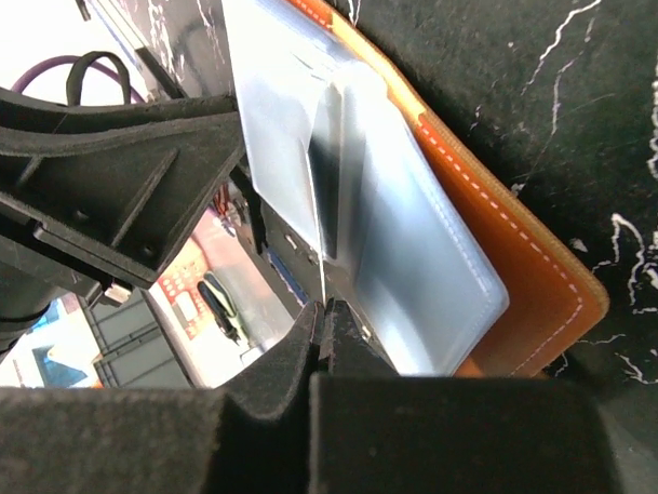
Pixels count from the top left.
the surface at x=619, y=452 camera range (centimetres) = 11
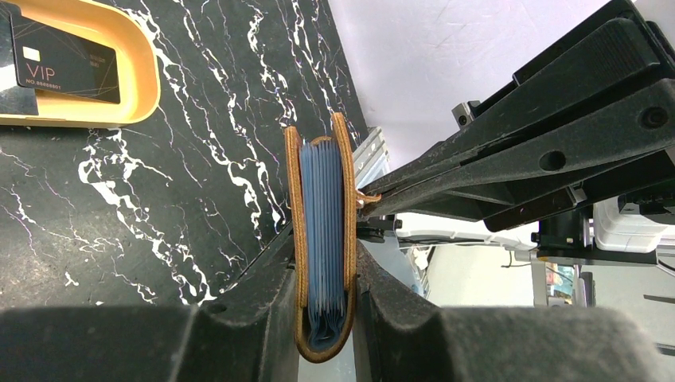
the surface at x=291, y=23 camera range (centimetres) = 57
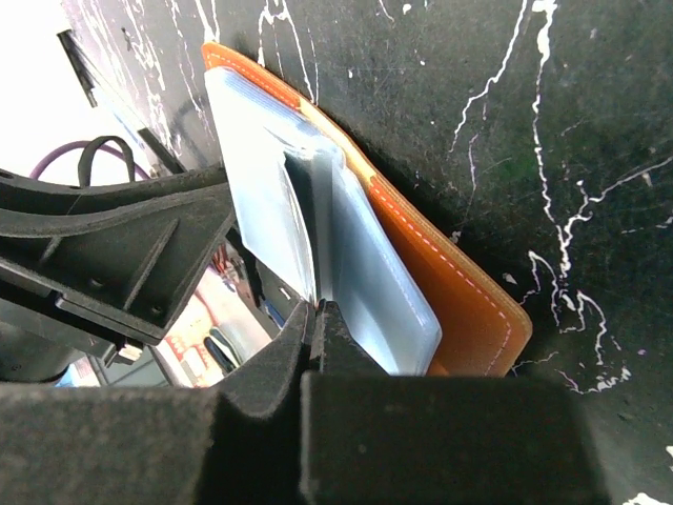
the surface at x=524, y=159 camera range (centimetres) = 9
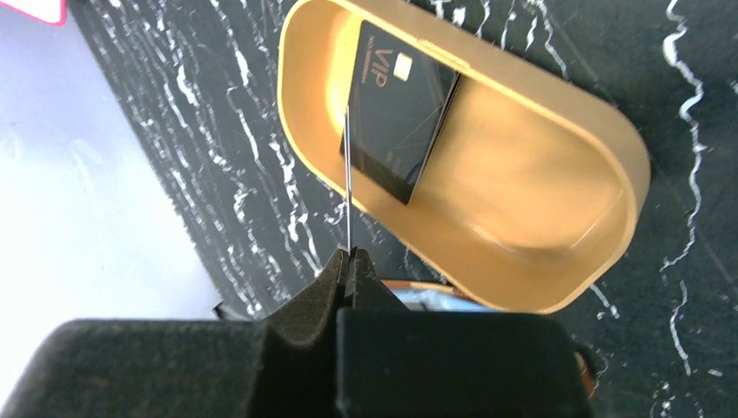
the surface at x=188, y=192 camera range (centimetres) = 55
